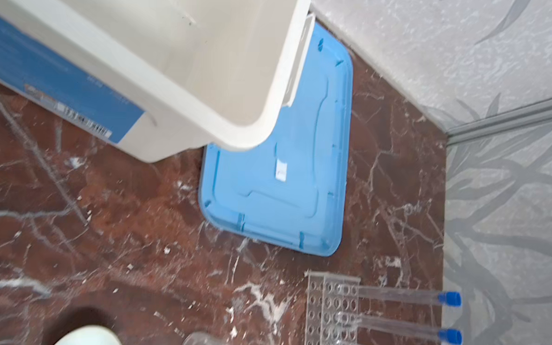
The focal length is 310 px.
> camera-to-point 379,15 minus camera-to-point 109,267? Use inches. Just the number.
13.2
> Depth of point 431,113 from the viewer? Use inches. Just the number.
32.8
> Depth ordering question: point 431,326 in front of point 112,331 relative to the camera?
no
> Distance of point 537,29 from the lens? Use inches. Just the number.
24.6
> Could you tell me how far apart point 431,326 and point 112,331 really are? Use inches. Just the number.
24.3
> Find the distance between point 364,179 and the camera. Use inches. Just the number.
23.1
